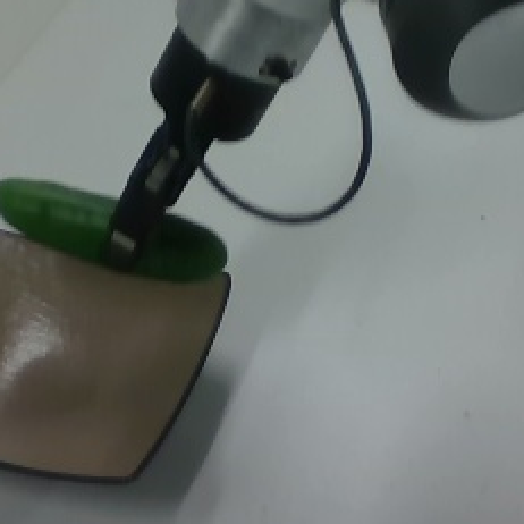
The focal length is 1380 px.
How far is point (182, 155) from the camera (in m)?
0.849
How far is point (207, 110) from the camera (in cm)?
83.2
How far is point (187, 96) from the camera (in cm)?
83.2
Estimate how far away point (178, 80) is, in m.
0.833
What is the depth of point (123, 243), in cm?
89.9
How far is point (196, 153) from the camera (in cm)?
87.3
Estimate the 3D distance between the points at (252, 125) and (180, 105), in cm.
4.9
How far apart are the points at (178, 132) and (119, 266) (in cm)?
11.8
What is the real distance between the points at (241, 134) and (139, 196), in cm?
7.4
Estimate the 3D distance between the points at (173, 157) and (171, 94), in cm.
4.1
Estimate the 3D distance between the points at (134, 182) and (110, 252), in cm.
8.6
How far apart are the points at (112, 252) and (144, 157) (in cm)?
7.1
